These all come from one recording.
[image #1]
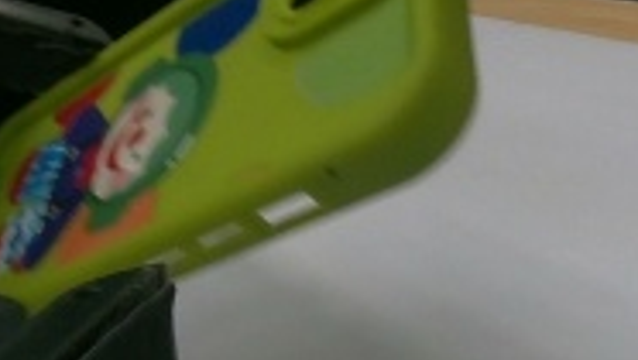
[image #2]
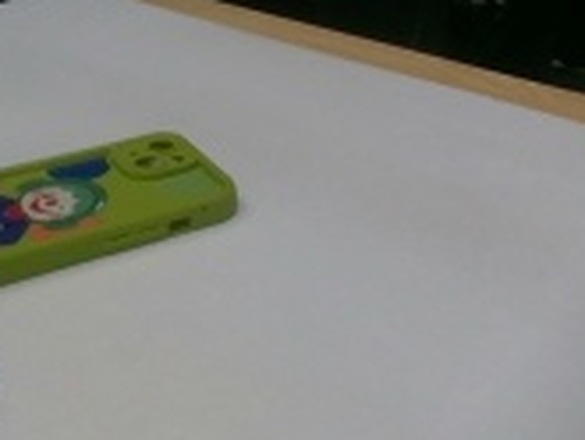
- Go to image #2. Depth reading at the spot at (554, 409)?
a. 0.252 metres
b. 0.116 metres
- a
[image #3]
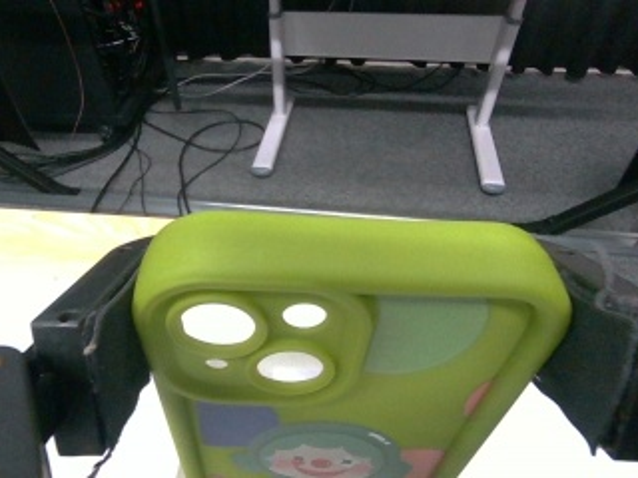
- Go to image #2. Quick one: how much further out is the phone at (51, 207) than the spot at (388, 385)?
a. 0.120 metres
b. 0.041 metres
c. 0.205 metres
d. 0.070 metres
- d
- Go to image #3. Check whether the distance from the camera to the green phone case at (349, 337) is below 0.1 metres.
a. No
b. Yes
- b
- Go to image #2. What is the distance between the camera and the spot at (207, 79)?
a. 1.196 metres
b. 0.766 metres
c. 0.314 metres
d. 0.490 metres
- d
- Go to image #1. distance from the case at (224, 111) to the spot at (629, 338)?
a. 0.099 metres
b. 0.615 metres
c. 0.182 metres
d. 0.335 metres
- c
